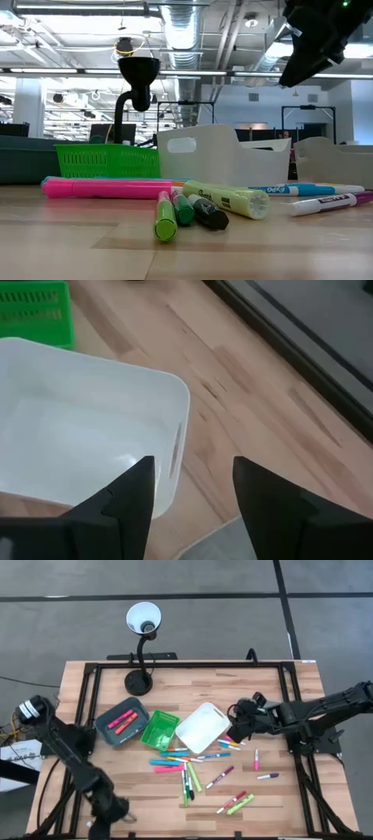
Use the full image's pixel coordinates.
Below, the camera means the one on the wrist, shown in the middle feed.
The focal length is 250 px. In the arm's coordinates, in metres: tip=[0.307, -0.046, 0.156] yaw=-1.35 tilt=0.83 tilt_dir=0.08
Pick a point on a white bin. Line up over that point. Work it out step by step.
White bin: pixel (116, 373)
Spot straight below the gripper: (164, 500)
Gap right in the image ≈ -0.049 m
Gap up in the image ≈ 0.120 m
Image right, in the arm's axes = (cos(yaw), sin(yaw)) = (cos(-1.35), sin(-1.35)) = (0.219, -0.976)
Image up, in the arm's axes = (-sin(yaw), cos(yaw)) = (0.976, 0.219)
Move = gap right × image right + gap up × image up = -0.049 × (0.219, -0.976) + 0.120 × (0.976, 0.219) = (0.106, 0.074) m
New position = tip + move = (0.307, -0.046) + (0.106, 0.074) = (0.413, 0.028) m
Length of the move = √(0.106² + 0.074²) = 0.129 m
Lined up before the move (within 0.02 m)? 0.129 ≥ 0.02, so no
